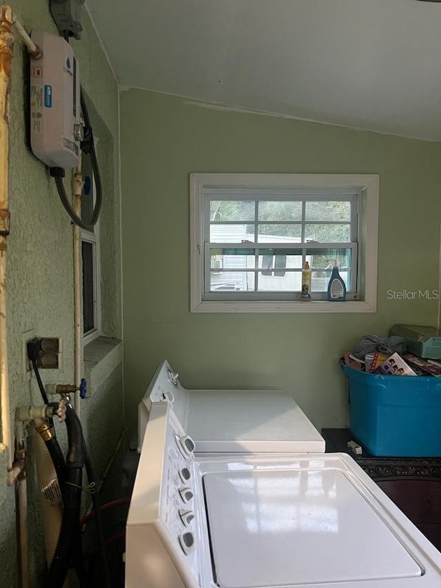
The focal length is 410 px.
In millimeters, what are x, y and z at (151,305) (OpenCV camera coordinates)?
(-367, 62, 2199)

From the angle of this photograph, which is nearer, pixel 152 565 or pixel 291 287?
pixel 152 565

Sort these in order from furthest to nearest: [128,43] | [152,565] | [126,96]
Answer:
[126,96] → [128,43] → [152,565]

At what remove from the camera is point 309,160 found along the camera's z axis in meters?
2.19

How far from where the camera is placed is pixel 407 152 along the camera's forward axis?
2.20m

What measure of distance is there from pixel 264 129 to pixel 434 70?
0.83 metres

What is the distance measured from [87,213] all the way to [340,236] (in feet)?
4.49

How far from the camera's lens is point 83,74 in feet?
4.81

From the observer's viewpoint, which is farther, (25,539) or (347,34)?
(347,34)

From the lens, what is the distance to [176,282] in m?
2.20

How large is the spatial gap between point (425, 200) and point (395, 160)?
0.27 metres

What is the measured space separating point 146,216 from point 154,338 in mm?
647

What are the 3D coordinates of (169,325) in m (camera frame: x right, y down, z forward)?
(-0.27, 0.16, 2.21)

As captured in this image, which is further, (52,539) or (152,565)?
(52,539)

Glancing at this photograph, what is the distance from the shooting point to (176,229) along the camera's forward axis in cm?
218

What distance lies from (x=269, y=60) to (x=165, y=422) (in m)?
1.43

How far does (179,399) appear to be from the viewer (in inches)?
72.7

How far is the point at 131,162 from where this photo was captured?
2.15 meters

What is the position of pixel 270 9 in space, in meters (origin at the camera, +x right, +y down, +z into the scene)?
(0.16, -0.92, 1.34)

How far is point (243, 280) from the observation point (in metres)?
2.35

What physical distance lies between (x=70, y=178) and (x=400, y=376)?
157 cm

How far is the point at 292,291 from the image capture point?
2.36 metres

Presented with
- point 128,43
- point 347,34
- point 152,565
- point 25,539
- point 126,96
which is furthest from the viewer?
point 126,96
